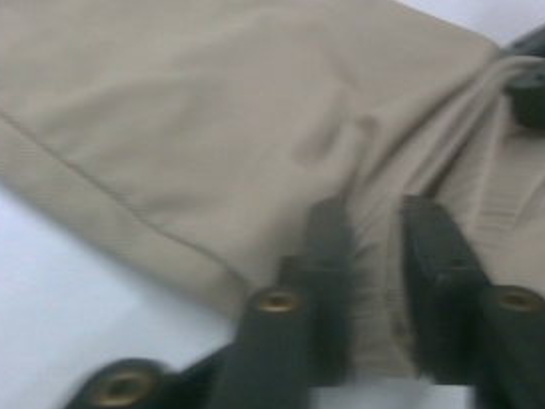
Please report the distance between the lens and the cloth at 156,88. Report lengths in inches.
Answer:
6.4 inches
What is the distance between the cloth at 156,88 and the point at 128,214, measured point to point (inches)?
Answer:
2.4 inches
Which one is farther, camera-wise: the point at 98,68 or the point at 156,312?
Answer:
The point at 98,68
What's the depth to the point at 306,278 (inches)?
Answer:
3.1 inches
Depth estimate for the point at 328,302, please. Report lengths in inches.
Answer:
2.9 inches
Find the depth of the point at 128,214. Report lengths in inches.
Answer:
4.8 inches
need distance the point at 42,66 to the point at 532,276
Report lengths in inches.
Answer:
7.0 inches
